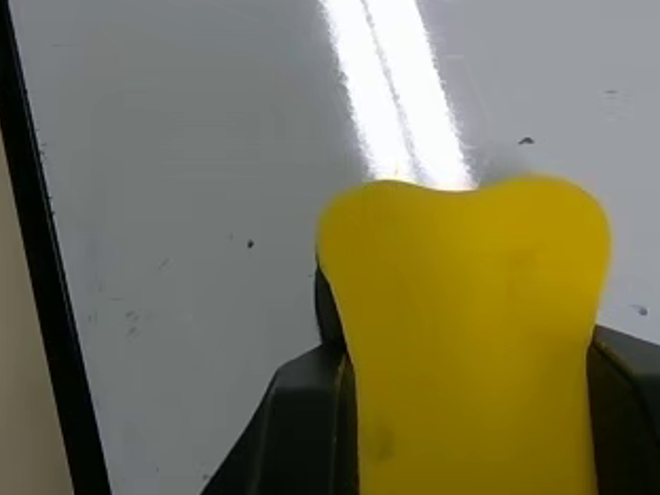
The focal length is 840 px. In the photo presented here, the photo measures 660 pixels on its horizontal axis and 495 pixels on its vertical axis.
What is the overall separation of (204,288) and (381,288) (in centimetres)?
3.2

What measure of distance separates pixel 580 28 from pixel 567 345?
54mm

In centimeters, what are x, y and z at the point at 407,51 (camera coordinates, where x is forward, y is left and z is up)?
(12.0, -1.1, 2.8)

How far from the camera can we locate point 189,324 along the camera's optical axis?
0.112 m

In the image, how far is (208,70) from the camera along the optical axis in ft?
0.393

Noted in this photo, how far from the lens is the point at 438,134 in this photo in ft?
0.386

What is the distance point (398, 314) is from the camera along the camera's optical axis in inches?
3.52

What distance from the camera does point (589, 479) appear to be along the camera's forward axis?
81mm

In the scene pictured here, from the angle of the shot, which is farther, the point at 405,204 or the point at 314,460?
the point at 405,204

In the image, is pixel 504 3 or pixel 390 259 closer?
pixel 390 259

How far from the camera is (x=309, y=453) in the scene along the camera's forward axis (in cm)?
7.2

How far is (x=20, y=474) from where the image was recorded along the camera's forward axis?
0.111 meters

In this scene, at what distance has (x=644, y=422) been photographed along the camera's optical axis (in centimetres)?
7.3

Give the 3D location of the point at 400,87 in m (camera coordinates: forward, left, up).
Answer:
(0.119, -0.010, 0.023)

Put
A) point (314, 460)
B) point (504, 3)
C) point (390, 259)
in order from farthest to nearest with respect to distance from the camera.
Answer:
point (504, 3), point (390, 259), point (314, 460)

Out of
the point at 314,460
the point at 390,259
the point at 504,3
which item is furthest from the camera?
the point at 504,3

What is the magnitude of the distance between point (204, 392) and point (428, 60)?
5.6 centimetres

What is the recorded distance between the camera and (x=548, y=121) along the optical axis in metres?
0.118

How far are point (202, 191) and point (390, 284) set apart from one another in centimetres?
3.7

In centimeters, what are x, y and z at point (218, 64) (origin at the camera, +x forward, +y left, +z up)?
(12.0, 1.5, 2.6)

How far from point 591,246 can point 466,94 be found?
36 millimetres

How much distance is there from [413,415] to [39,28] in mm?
78
